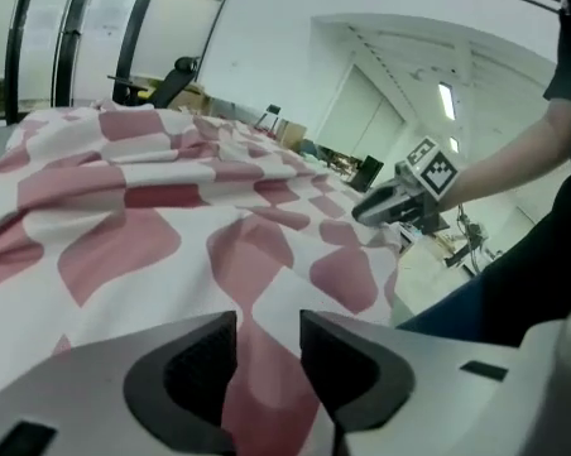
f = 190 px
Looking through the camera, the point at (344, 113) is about 3.71 m away.
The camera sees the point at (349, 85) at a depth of 3.23 m.
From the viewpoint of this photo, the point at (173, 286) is 0.13 m away.
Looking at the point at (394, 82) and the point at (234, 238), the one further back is the point at (394, 82).
